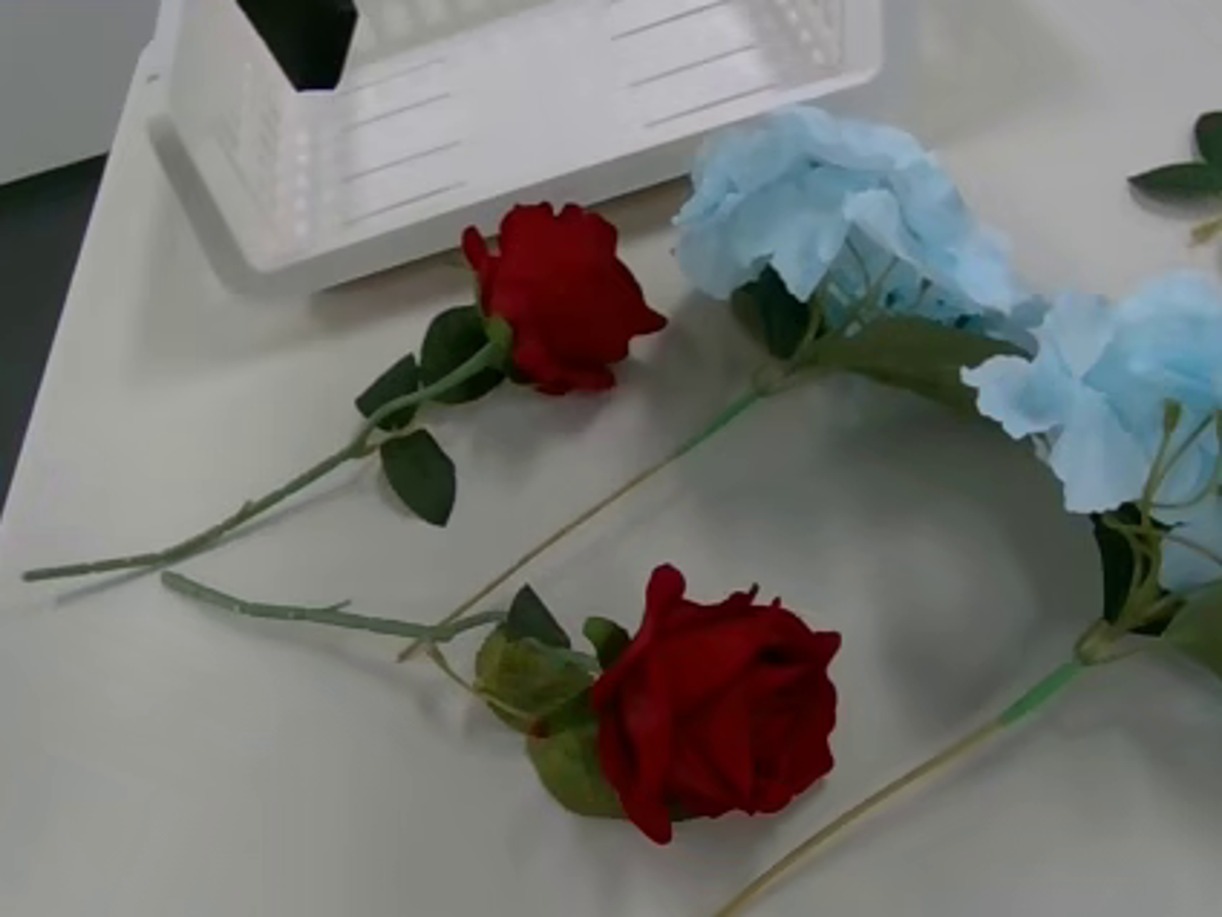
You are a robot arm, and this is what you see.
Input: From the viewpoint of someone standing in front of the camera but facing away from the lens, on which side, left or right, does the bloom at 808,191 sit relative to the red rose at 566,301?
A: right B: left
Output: A
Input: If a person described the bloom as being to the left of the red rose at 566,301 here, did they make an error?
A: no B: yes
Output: B
